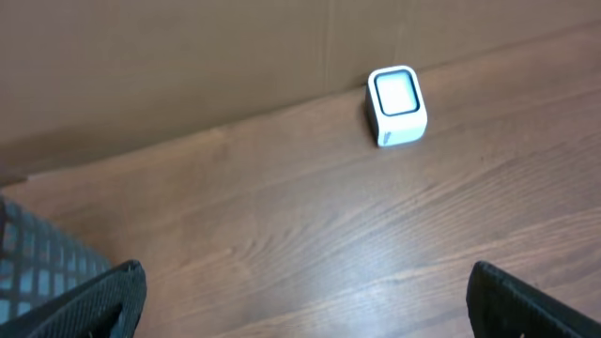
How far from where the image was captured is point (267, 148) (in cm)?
59.9

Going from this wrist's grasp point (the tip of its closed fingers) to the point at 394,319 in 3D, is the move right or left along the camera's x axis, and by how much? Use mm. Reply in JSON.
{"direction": "right", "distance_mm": 137}

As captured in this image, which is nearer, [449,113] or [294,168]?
[294,168]

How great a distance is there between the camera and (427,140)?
587 millimetres

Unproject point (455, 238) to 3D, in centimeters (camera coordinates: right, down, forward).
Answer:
(25.1, 11.2, 49.5)

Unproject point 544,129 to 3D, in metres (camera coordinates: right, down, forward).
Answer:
(0.467, -0.078, 0.583)

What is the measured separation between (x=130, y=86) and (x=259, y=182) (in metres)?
0.275

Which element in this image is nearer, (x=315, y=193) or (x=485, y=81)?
(x=315, y=193)

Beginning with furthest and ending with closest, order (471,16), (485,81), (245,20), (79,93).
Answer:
(485,81) → (471,16) → (79,93) → (245,20)

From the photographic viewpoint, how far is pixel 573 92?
62.0 cm

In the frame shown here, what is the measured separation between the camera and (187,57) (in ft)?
1.634

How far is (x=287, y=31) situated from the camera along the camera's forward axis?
506 mm

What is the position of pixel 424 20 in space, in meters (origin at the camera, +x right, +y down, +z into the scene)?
(0.228, -0.277, 0.561)

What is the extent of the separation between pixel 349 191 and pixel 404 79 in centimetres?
22.5

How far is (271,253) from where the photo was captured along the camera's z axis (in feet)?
1.647

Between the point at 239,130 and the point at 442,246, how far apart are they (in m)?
0.429

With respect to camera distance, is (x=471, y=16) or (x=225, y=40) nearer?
(x=225, y=40)

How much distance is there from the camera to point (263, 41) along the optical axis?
512mm

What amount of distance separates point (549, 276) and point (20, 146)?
3.048 feet

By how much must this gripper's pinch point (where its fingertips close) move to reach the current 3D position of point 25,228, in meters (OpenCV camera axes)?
(-0.278, 0.026, 0.209)

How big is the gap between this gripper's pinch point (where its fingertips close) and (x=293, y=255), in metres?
0.416

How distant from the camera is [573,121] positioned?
587 mm

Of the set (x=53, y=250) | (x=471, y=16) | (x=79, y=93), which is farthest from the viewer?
(x=471, y=16)

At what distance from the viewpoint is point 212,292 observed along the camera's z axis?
1.568 feet

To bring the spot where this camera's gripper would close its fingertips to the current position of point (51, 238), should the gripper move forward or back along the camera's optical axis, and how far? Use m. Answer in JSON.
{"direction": "forward", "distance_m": 0.241}

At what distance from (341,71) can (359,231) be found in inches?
12.48

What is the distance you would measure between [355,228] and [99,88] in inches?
19.18
